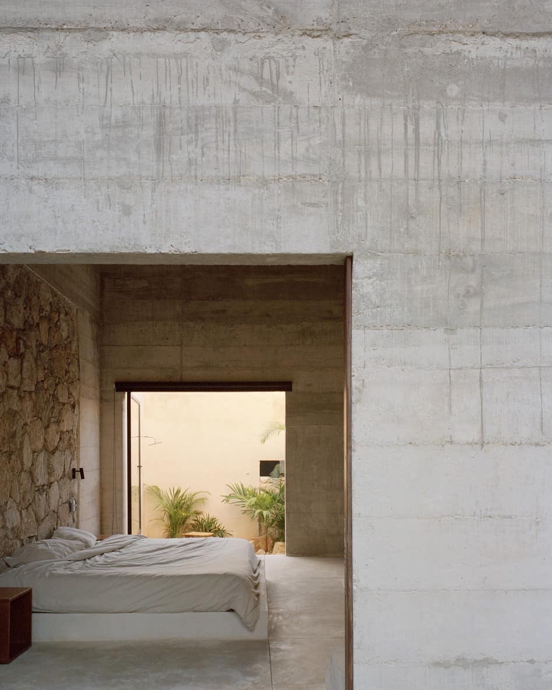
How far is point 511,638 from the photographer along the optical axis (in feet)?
8.60

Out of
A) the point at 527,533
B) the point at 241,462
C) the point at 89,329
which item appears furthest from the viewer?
the point at 241,462

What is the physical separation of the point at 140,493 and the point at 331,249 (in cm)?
985

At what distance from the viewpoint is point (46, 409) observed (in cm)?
616

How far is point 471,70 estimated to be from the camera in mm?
2758

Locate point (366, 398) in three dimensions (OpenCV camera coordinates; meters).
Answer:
(0.33, 0.20, 2.67)

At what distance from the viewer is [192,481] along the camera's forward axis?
12.7 meters

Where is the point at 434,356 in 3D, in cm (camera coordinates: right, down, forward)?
(58, 4, 269)

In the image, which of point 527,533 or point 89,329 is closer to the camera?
point 527,533

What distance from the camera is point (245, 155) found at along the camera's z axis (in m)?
2.72

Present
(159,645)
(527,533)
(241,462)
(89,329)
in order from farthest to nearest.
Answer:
(241,462), (89,329), (159,645), (527,533)

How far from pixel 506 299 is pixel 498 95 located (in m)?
0.77

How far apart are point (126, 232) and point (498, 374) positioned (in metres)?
1.46

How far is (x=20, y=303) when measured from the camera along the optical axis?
5563mm

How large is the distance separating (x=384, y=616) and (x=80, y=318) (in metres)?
5.66

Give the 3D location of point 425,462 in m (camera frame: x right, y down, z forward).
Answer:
(0.54, 0.43, 2.66)

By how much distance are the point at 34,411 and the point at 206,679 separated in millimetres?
2733

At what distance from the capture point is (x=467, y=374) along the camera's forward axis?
106 inches

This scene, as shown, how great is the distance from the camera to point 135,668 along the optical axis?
4.14 m

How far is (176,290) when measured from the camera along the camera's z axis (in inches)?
342

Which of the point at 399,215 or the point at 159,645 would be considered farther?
the point at 159,645

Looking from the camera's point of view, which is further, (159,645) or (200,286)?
(200,286)

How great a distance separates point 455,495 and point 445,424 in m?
0.26
